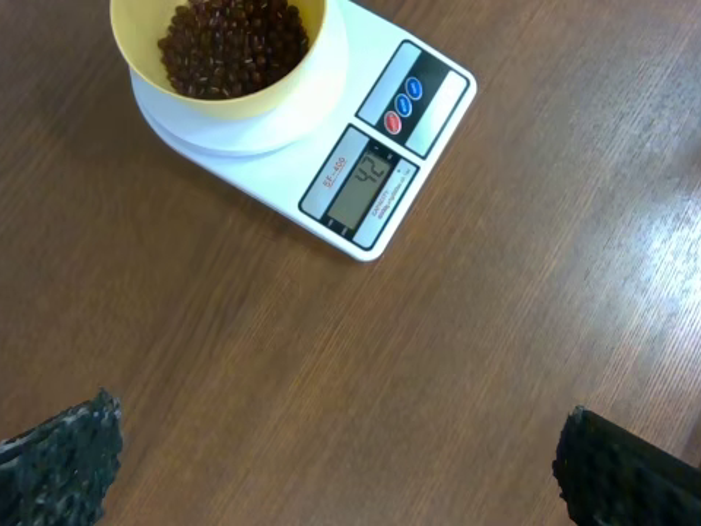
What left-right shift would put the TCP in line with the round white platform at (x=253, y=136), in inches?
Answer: left: 2.3 in
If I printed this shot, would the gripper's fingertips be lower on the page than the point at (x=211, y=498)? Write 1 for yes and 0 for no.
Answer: 0
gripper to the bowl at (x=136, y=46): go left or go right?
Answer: left
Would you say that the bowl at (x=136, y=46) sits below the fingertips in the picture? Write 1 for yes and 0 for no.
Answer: 0
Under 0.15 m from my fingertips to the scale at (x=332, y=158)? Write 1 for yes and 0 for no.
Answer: 0
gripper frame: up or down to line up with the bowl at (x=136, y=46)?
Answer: up
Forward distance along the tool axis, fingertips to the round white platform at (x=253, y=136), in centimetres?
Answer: 23.3 cm
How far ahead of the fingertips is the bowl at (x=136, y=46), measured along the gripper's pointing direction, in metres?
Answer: 0.227 m
